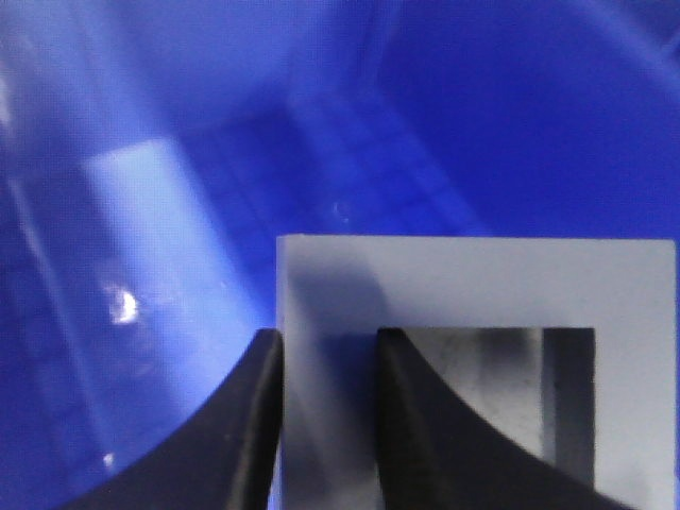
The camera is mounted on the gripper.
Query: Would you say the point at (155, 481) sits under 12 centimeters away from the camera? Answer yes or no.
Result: Yes.
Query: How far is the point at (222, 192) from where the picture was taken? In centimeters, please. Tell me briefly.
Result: Seen from the camera, the point at (222, 192) lies at a depth of 37.1 centimeters.
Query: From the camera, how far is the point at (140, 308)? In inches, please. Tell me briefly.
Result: Relative to the camera, the point at (140, 308) sits at a depth of 12.6 inches.
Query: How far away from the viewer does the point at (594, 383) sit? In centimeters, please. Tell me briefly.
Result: The point at (594, 383) sits 12.1 centimeters from the camera.
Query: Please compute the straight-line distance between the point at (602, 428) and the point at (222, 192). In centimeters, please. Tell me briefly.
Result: The distance of the point at (602, 428) from the point at (222, 192) is about 29.5 centimeters.
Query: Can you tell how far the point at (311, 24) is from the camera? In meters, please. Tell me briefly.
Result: The z-distance from the camera to the point at (311, 24) is 0.364 meters.
